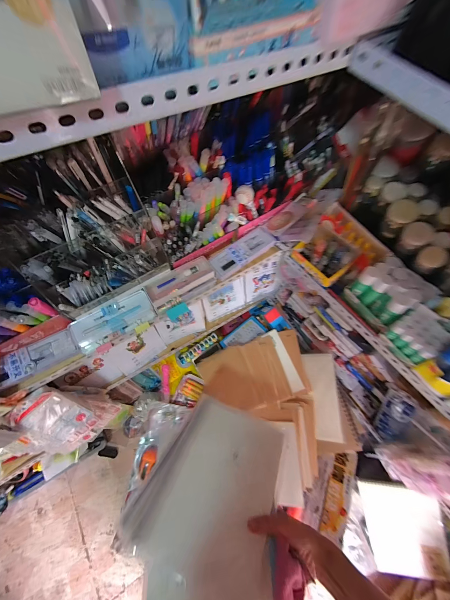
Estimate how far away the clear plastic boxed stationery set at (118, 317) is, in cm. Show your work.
Endpoints: (74, 340), (150, 300)
True span ~ 20.0 cm
Span in the image = sqrt((150 - 74)**2 + (340 - 300)**2) = 86 px
Focal length ~ 240 px
Depth = focal length * true span / span in the image = 240 * 20.0 / 86 = 55.8 cm
